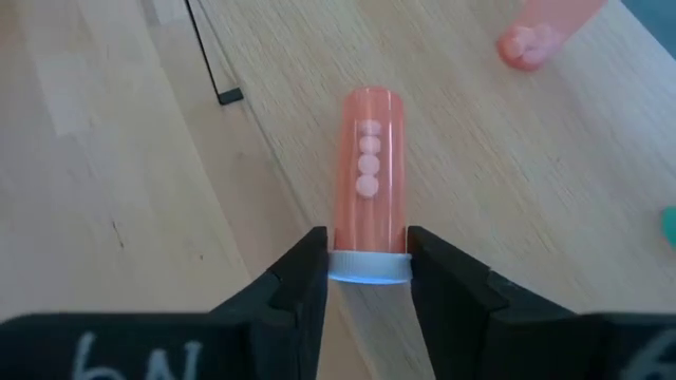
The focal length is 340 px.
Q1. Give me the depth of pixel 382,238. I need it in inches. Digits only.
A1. 3.8

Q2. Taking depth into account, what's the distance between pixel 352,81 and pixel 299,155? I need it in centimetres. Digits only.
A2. 3.9

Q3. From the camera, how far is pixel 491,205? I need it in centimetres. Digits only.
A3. 12.8

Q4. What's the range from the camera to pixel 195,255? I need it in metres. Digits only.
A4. 0.248

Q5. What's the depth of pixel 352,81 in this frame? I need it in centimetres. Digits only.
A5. 13.9

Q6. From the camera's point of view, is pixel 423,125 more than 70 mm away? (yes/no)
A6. Yes.

